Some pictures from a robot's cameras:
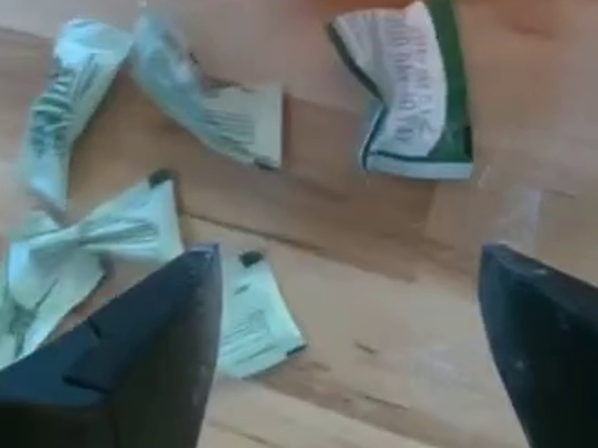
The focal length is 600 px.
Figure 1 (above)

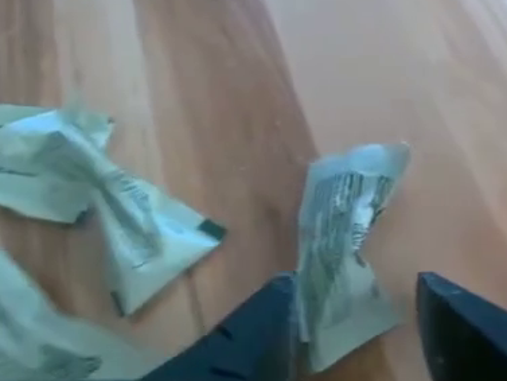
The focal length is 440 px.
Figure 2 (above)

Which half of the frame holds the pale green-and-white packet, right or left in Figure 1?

right

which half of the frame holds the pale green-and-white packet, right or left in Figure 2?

right

